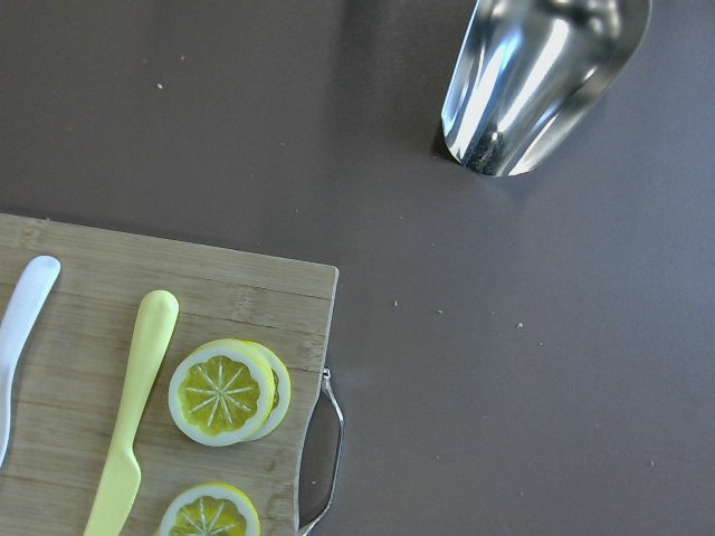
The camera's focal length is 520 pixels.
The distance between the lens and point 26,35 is 0.332 m.
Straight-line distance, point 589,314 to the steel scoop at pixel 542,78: 0.150 m.
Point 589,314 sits 0.330 m from the camera.
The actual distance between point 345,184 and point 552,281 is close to 0.146 m.
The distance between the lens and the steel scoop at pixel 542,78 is 0.312 m.
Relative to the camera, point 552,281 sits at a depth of 0.331 m.
